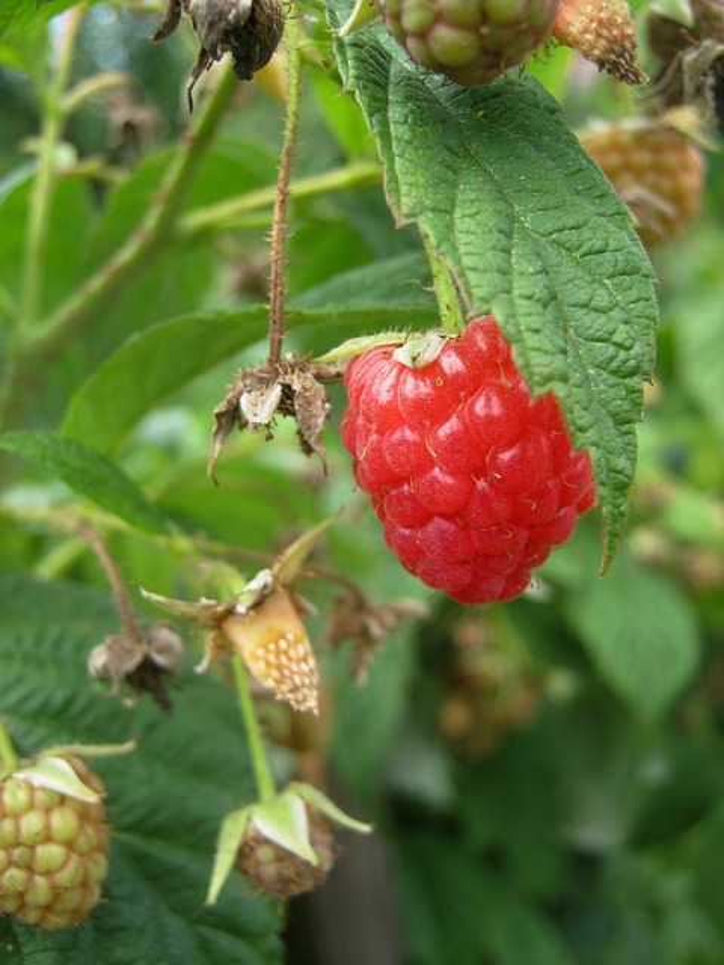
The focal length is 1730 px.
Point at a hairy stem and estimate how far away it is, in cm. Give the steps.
Position in the image: (267, 196)
Endpoints: (175, 229), (380, 168)
Span in pixels = √((380 - 175)² + (229 - 168)²) = 214 px
Physical span ≈ 2.4 cm
Distance from the camera = focal length × physical span / span in pixels = 1730 × 2.4 / 214 = 19.4 cm
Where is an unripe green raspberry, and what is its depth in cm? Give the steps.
Position in the image: (650, 174)
Endpoints: (614, 125), (688, 223)
Span in pixels = √((688 - 614)² + (223 - 125)²) = 123 px
Physical span ≈ 1.3 cm
Distance from the camera = focal length × physical span / span in pixels = 1730 × 1.3 / 123 = 18.3 cm
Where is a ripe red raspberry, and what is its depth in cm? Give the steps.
Position in the image: (465, 465)
Endpoints: (392, 347), (528, 582)
Span in pixels = √((528 - 392)² + (582 - 347)²) = 272 px
Physical span ≈ 2.2 cm
Distance from the camera = focal length × physical span / span in pixels = 1730 × 2.2 / 272 = 14.0 cm
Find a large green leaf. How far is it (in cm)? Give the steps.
Position in the image: (187, 362)
Endpoints: (67, 413), (429, 314)
Span in pixels = √((429 - 67)² + (413 - 314)²) = 375 px
Physical span ≈ 3.8 cm
Distance from the camera = focal length × physical span / span in pixels = 1730 × 3.8 / 375 = 17.5 cm
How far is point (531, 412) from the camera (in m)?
0.14
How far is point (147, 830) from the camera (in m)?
0.17
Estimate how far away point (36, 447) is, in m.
0.16
